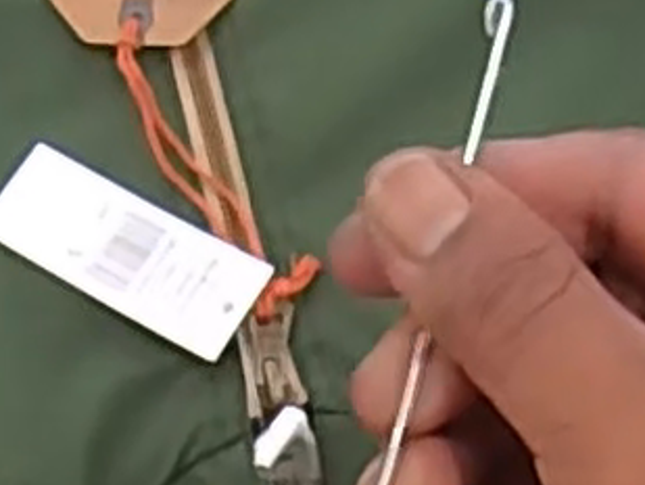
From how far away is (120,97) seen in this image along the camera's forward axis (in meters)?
0.428

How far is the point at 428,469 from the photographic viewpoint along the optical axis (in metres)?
0.216

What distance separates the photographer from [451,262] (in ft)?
0.693

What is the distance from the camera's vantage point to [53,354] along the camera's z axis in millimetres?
399

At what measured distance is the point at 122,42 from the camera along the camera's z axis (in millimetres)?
431

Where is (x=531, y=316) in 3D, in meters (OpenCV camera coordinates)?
(0.028, 0.010, 0.200)

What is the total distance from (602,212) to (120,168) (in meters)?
0.224

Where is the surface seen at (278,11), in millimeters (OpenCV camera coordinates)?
(-13, -69, 436)

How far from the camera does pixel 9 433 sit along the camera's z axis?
39.1cm

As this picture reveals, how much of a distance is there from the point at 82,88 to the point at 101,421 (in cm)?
10.1

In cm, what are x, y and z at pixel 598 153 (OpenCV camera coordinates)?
(4.1, -1.3, 22.1)

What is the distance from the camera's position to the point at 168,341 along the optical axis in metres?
0.399

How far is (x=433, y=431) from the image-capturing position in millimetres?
218

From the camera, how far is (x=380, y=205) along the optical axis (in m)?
0.215

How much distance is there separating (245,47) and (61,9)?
0.188ft
